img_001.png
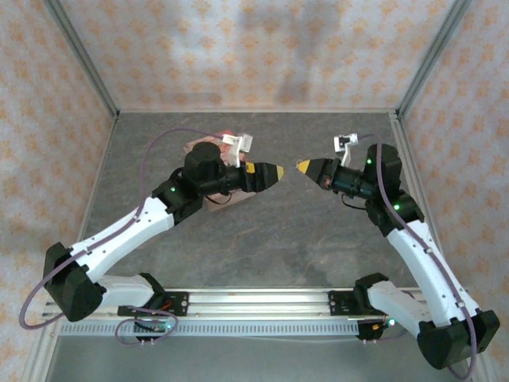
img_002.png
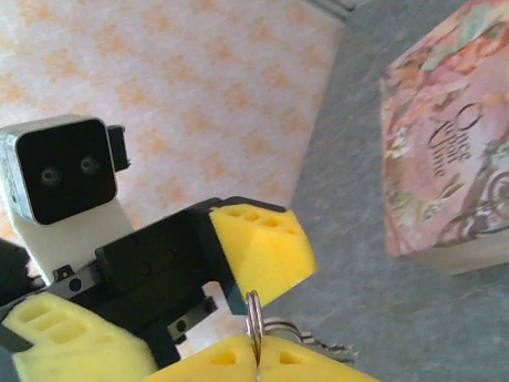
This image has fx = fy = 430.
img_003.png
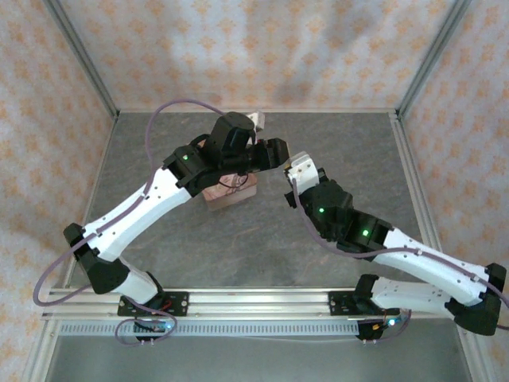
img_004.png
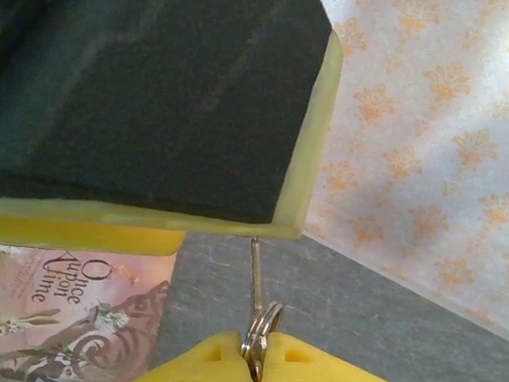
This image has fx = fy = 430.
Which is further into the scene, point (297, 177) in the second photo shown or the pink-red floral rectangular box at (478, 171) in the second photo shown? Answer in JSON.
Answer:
{"estimate": "point (297, 177) in the second photo shown"}
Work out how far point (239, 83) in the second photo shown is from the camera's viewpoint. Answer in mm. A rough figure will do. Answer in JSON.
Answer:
{"estimate_mm": 846}
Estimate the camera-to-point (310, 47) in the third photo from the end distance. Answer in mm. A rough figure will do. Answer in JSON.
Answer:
{"estimate_mm": 898}
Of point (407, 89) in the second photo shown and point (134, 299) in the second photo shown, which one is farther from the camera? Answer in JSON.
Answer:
{"estimate": "point (407, 89) in the second photo shown"}
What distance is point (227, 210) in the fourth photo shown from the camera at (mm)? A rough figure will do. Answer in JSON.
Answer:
{"estimate_mm": 59}
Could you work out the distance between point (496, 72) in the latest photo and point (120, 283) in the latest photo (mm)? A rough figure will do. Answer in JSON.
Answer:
{"estimate_mm": 489}
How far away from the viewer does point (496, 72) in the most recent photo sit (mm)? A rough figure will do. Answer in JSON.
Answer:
{"estimate_mm": 516}
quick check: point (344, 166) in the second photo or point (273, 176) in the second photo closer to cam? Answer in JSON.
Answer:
{"estimate": "point (344, 166) in the second photo"}
